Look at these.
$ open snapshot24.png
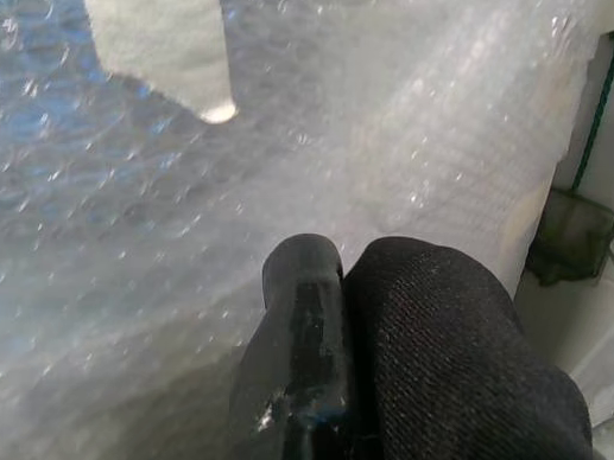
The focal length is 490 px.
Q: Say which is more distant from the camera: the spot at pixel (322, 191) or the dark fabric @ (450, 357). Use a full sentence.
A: Between the spot at pixel (322, 191) and the dark fabric @ (450, 357), the more distant from the lens is the spot at pixel (322, 191).
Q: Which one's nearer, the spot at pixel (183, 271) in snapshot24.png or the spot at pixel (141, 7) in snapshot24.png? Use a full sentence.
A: Depth-wise, of the spot at pixel (183, 271) in snapshot24.png and the spot at pixel (141, 7) in snapshot24.png, the nearer is the spot at pixel (141, 7) in snapshot24.png.
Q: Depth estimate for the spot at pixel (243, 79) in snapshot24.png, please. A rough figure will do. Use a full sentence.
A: The distance between the lens and the spot at pixel (243, 79) in snapshot24.png is 126mm.
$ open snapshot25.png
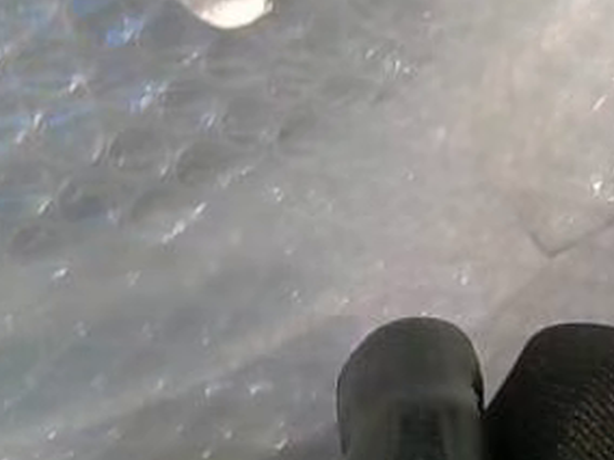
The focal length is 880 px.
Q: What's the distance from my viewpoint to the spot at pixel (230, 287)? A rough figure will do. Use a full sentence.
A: From the viewpoint of this photo, the spot at pixel (230, 287) is 143mm away.
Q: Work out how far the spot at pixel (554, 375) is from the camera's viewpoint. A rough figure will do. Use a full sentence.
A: The depth of the spot at pixel (554, 375) is 80mm.
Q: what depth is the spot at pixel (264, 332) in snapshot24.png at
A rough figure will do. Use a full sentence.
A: The distance between the lens and the spot at pixel (264, 332) in snapshot24.png is 74mm.
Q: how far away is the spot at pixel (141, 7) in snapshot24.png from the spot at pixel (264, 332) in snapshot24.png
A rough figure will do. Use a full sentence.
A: Going straight from the spot at pixel (264, 332) in snapshot24.png to the spot at pixel (141, 7) in snapshot24.png covers 81mm.
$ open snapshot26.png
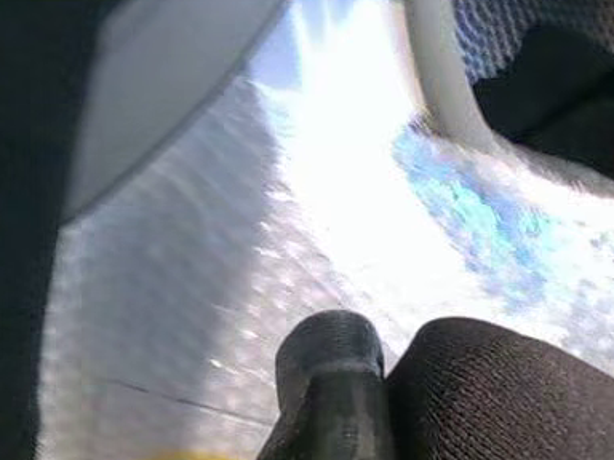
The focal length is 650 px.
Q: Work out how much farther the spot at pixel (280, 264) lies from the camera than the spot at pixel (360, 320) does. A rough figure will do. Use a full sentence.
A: The extra depth of the spot at pixel (280, 264) over the spot at pixel (360, 320) is 118mm.
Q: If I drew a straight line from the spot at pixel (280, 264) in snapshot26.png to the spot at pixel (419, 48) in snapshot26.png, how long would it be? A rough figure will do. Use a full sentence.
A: From the spot at pixel (280, 264) in snapshot26.png to the spot at pixel (419, 48) in snapshot26.png it is 87mm.
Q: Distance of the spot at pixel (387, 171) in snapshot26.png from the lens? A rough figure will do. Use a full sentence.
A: The distance between the lens and the spot at pixel (387, 171) in snapshot26.png is 216mm.
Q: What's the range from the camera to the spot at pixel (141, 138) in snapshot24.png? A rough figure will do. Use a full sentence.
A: The camera is separated from the spot at pixel (141, 138) in snapshot24.png by 113mm.
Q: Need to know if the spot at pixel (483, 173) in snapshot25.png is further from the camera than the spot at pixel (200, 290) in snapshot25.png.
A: Yes
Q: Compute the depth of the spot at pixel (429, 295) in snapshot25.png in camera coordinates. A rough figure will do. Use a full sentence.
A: The distance from the camera to the spot at pixel (429, 295) in snapshot25.png comes out to 169mm.
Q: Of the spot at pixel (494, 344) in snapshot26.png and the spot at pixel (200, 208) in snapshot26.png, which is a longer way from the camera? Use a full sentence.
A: Of the pair the spot at pixel (494, 344) in snapshot26.png and the spot at pixel (200, 208) in snapshot26.png, the one farther out is the spot at pixel (200, 208) in snapshot26.png.
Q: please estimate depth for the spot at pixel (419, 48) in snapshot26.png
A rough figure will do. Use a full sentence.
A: The camera sees the spot at pixel (419, 48) in snapshot26.png at a depth of 223mm.
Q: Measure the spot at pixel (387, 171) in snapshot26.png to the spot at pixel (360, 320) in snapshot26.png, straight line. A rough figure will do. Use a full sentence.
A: Going straight from the spot at pixel (387, 171) in snapshot26.png to the spot at pixel (360, 320) in snapshot26.png covers 127mm.
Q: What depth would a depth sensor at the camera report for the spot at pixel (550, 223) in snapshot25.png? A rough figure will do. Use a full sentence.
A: The estimated depth of the spot at pixel (550, 223) in snapshot25.png from the camera is 184mm.
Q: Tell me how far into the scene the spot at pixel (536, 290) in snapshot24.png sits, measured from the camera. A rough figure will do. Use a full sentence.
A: Relative to the camera, the spot at pixel (536, 290) in snapshot24.png sits at a depth of 497mm.
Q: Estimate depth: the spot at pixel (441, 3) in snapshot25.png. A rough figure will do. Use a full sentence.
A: In camera coordinates, the spot at pixel (441, 3) in snapshot25.png has a depth of 153mm.
